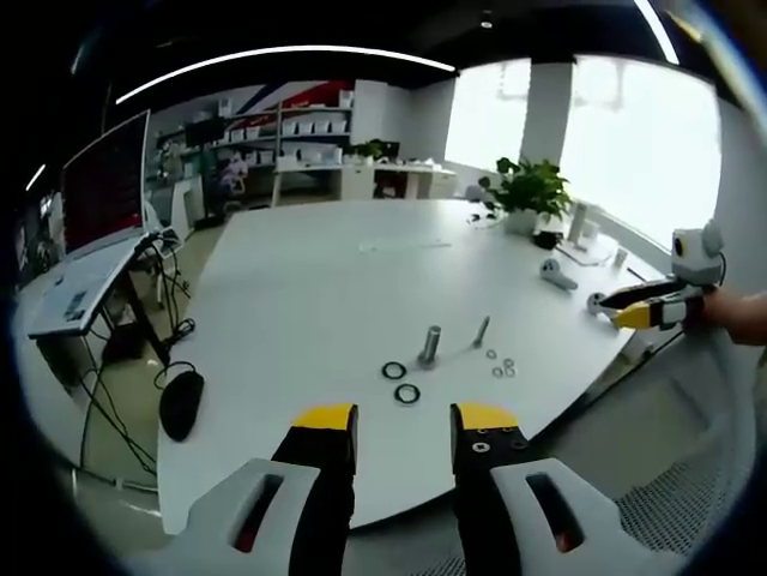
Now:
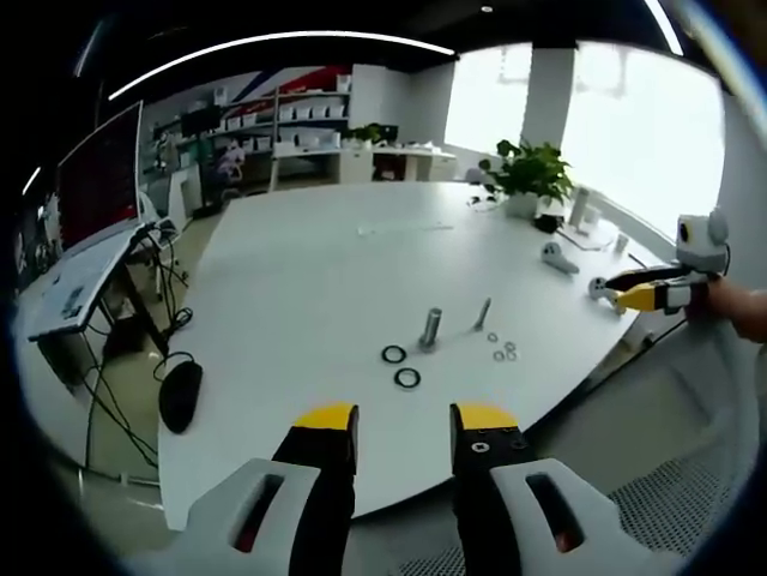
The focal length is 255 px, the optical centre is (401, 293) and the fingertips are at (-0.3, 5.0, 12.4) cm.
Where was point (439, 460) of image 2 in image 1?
[440, 468]
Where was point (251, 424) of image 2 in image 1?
[251, 434]
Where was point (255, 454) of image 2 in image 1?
[255, 455]
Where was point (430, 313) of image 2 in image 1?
[430, 331]
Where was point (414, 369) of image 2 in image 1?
[413, 385]
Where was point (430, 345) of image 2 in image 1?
[430, 361]
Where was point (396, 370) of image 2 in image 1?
[396, 386]
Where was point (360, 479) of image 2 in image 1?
[359, 480]
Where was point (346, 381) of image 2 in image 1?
[346, 393]
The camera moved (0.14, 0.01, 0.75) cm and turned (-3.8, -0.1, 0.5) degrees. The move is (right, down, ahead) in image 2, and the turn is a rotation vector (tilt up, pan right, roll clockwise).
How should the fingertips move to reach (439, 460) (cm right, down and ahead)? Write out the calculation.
In image 1: (440, 468)
Lens distortion: too large to triangulate
Estimated depth ≈ 24.2 cm
Right of the camera ≈ 4.3 cm
Down from the camera ≈ 18.9 cm
Offset = (right, down, depth) - fingertips = (4.3, 18.9, 24.2) - (-0.3, 5.0, 12.4) = (4.6, 13.9, 11.8) cm
Between the fingers? no
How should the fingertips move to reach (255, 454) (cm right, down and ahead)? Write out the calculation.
In image 1: (255, 455)
Lens distortion: too large to triangulate
Estimated depth ≈ 21.5 cm
Right of the camera ≈ -16.9 cm
Down from the camera ≈ 18.6 cm
Offset = (right, down, depth) - fingertips = (-16.9, 18.6, 21.5) - (-0.3, 5.0, 12.4) = (-16.6, 13.6, 9.1) cm
Between the fingers? no
